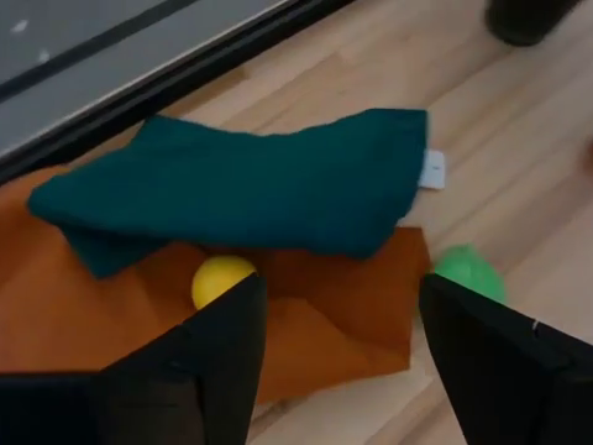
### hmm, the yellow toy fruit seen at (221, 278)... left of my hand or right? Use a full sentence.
To bring the tool in line with the yellow toy fruit seen at (221, 278), nudge it left.

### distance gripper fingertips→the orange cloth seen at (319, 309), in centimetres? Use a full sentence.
The gap from the gripper tips to the orange cloth seen at (319, 309) is around 16.7 centimetres.

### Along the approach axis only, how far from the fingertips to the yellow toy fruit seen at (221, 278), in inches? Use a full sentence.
Looking down the gripper's axis, the fingertips are behind the yellow toy fruit seen at (221, 278) by 4.8 inches.

